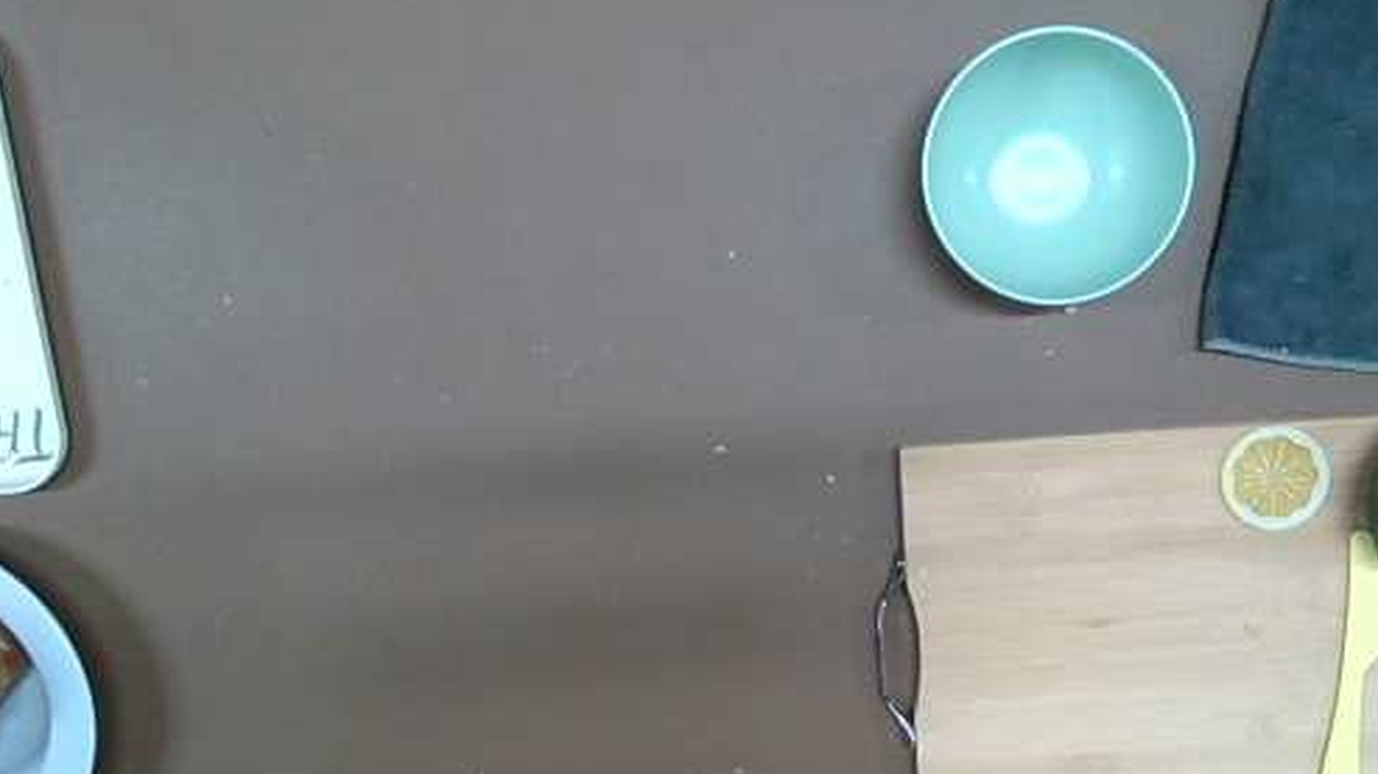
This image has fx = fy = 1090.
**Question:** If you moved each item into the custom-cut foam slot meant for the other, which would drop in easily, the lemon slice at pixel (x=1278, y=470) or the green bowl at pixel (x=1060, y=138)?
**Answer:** the lemon slice

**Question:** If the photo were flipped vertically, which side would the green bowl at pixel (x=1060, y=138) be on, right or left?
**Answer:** right

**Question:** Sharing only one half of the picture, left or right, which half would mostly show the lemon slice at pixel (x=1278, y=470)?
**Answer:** right

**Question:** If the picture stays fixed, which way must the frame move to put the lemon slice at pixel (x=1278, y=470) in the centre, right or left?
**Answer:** right

